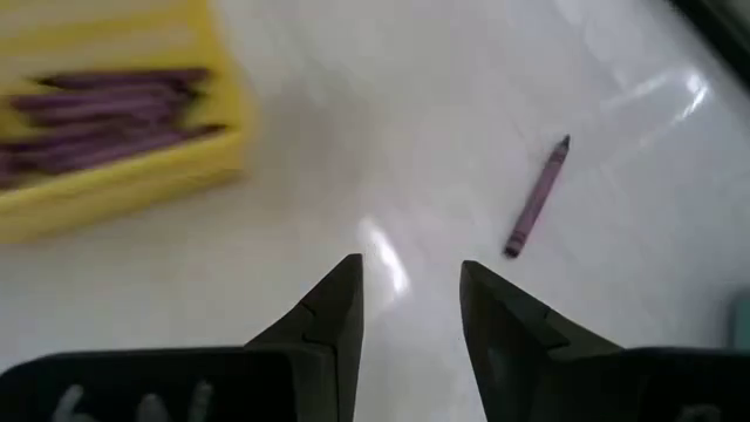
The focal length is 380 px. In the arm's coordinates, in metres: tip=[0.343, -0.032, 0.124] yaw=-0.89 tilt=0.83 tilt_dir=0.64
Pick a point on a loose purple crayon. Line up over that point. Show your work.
Loose purple crayon: pixel (537, 195)
Where the gripper would land: (391, 333)
Gap right in the image ≈ 0.089 m
Gap up in the image ≈ 0.081 m
Image right, in the arm's axes = (cos(yaw), sin(yaw)) = (cos(-0.89), sin(-0.89)) = (0.629, -0.777)
Image up, in the arm's axes = (-sin(yaw), cos(yaw)) = (0.777, 0.629)
Move = gap right · image right + gap up · image up = 0.089 · (0.629, -0.777) + 0.081 · (0.777, 0.629) = (0.119, -0.018) m
Target = tip + move = (0.343, -0.032) + (0.119, -0.018) = (0.462, -0.050) m
Distance to move = √(0.119² + (-0.018)²) = 0.120 m
Lined up before the move (within 0.02 m)? 0.120 ≥ 0.02, so no
